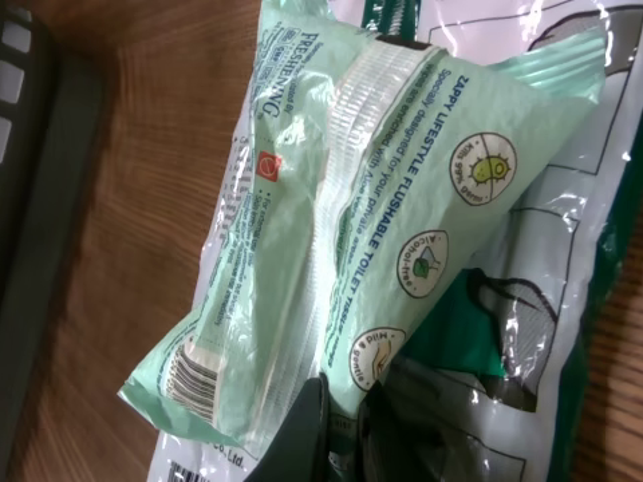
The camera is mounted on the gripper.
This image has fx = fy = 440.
**How far away does the spot at 148,213 sit from the point where this was shot, in millimeters? No need to be exact.**
230mm from the camera.

**How far away does the spot at 162,292 sit from the point where this was shot, in millimeters? No need to be exact.**
207mm from the camera.

**How far away does the spot at 318,23 sit from the point where this was shot, in millimeters? No need to be exact.**
94mm from the camera.

**How far away does the spot at 445,451 sit from the point where this was shot, in millimeters? No need to be exact.**
90mm from the camera.

**How far away does the spot at 63,382 sit from the point where this was shot, in millimeters? No need to be exact.**
266mm from the camera.

**How far away does the spot at 150,110 sit from the point where this was shot, in millimeters? No need to be exact.**
249mm from the camera.

**distance camera the spot at 296,413
Answer in millimeters. No need to be exact.**
It's about 74mm away.

**Find the distance between the spot at 148,213 and the spot at 296,413. Answer in millimeters. No need to be exact.**
Close to 183mm.

